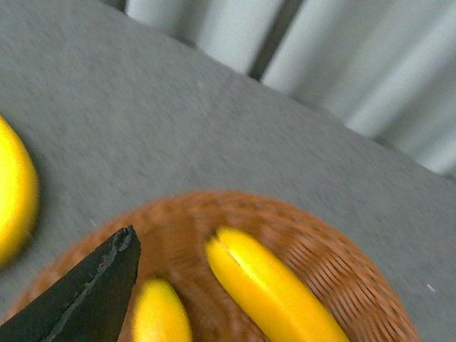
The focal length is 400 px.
**Question:** Given the gripper's current pointing direction, how far ahead of the fingertips is the banana at [264, 287]?
a. 11 cm
b. 21 cm
**Answer:** a

**Question:** sideways and vertical correction to aim the gripper at the banana at [264, 287]?
a. left 0 cm, down 14 cm
b. left 0 cm, up 14 cm
**Answer:** a

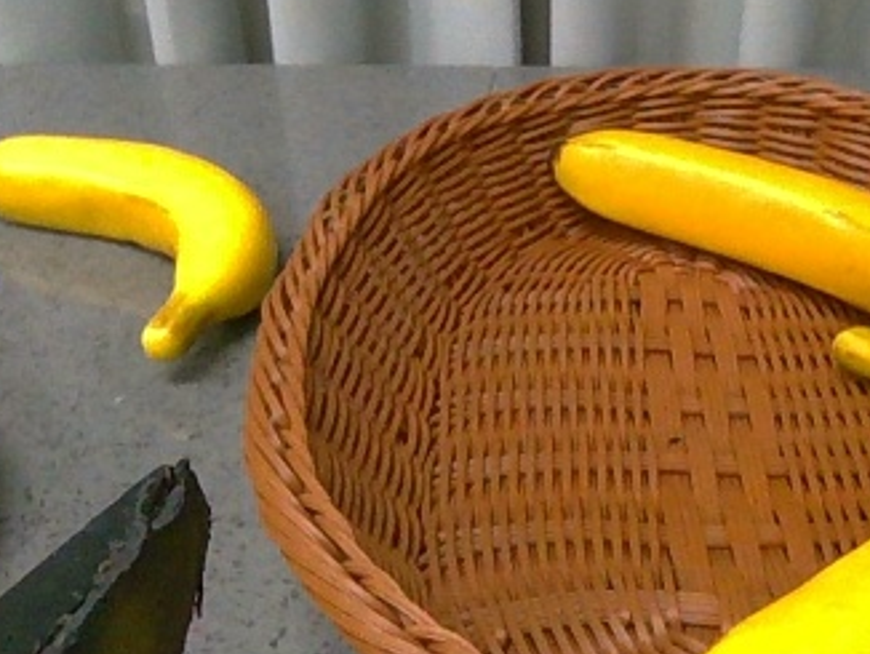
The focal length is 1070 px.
**Question:** Given the gripper's current pointing direction, how far ahead of the fingertips is the banana basket at [553, 439]?
a. 18 cm
b. 33 cm
**Answer:** a

